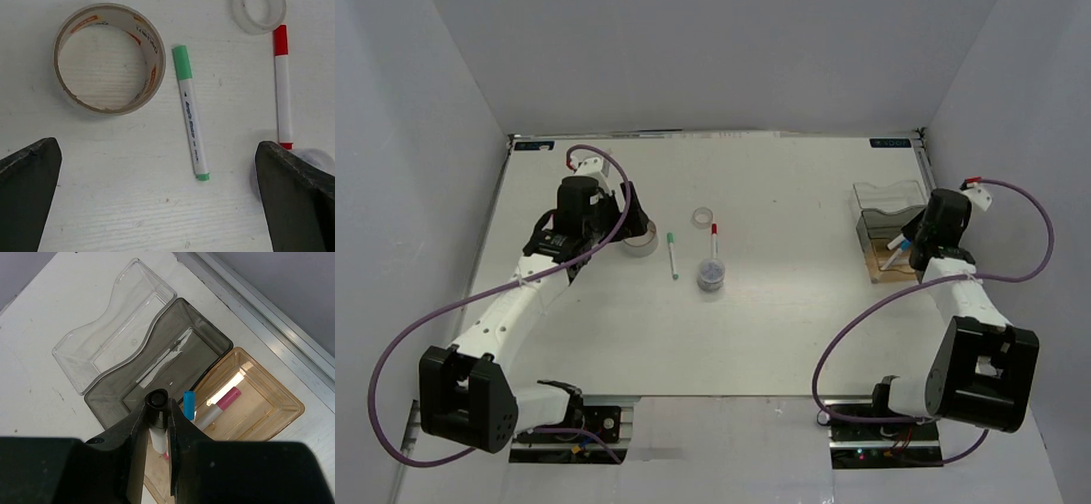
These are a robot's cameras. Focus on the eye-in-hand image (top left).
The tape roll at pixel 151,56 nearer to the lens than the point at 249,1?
Yes
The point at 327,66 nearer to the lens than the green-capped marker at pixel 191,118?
No
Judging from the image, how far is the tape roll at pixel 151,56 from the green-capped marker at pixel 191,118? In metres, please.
Approx. 0.067 m
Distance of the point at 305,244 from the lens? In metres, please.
Approx. 0.097 m
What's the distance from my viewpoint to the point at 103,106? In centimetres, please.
Approx. 30.8 cm
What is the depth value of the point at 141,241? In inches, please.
Approx. 12.5 in
